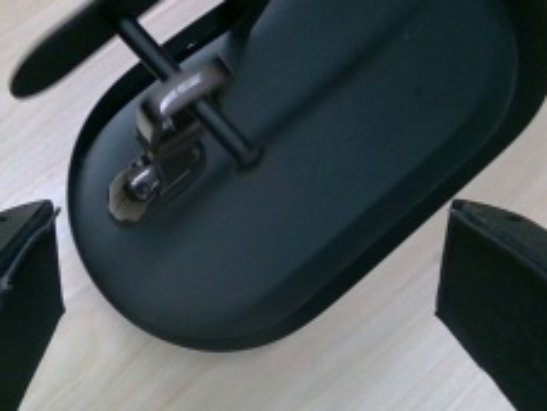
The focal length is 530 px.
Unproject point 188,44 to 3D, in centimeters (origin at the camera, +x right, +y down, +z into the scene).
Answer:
(-4.7, -8.7, 28.1)

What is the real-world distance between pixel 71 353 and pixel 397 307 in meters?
0.18

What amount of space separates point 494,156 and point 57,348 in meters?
0.26

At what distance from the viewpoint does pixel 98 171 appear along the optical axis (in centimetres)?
26.7

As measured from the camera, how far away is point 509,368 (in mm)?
86

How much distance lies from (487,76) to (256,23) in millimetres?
144

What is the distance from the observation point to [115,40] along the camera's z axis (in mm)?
279

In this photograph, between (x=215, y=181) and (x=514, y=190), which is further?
(x=514, y=190)

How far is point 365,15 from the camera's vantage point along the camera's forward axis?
316 mm

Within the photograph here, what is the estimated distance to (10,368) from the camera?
0.07 m

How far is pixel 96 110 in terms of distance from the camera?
0.853 ft

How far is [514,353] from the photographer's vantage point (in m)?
0.08

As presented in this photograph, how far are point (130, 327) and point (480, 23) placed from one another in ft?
0.89

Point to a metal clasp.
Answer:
[164, 142]

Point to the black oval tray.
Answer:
(416, 64)

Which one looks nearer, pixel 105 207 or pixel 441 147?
pixel 105 207

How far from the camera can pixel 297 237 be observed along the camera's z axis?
295mm

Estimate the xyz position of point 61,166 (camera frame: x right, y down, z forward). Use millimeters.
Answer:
(-111, -20, 264)
